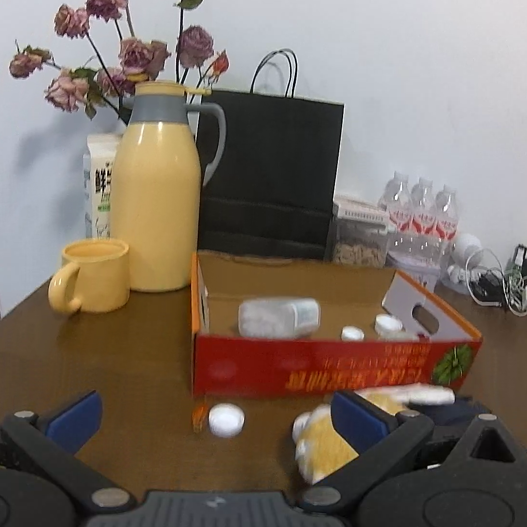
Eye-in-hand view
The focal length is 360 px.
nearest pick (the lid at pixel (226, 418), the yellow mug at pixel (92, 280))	The lid.
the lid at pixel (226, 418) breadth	30 millimetres.
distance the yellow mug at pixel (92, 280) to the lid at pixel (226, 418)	255 millimetres.
